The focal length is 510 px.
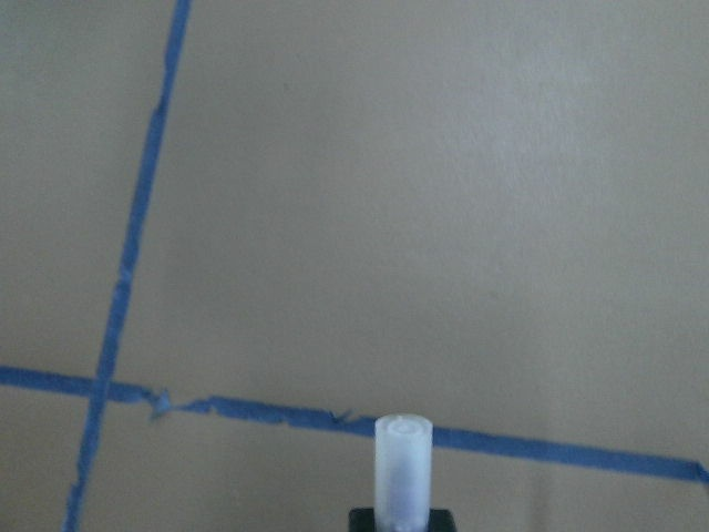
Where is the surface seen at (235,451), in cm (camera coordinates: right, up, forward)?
(-6.2, -9.6, 26.3)

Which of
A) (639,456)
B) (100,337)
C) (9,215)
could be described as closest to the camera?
(639,456)

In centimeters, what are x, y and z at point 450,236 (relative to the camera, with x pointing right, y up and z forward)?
(5.3, 1.5, 28.6)

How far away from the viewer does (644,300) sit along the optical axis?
0.272m

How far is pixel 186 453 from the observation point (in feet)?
0.868

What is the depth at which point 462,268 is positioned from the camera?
11.06 inches

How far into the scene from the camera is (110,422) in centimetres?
27.0

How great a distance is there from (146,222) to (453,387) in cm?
19.5

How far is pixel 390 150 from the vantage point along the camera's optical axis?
0.300 metres

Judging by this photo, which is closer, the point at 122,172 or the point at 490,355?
the point at 490,355

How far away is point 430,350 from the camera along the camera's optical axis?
10.68 inches

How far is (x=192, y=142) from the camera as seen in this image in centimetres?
30.7

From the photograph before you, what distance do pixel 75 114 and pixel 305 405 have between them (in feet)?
0.742

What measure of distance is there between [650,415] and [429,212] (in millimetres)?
154

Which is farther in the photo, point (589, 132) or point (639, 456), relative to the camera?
point (589, 132)

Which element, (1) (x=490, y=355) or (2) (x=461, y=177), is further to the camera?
(2) (x=461, y=177)

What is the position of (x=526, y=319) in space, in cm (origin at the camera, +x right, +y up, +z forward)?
(9.1, -3.0, 27.3)

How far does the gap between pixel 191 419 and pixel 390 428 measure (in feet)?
0.545

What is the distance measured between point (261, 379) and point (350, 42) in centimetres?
20.9

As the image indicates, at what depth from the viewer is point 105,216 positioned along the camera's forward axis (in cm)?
29.8

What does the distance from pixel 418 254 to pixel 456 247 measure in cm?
2.2

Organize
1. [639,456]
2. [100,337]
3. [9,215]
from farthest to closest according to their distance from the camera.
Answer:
[9,215]
[100,337]
[639,456]

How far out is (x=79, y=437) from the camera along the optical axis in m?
0.269
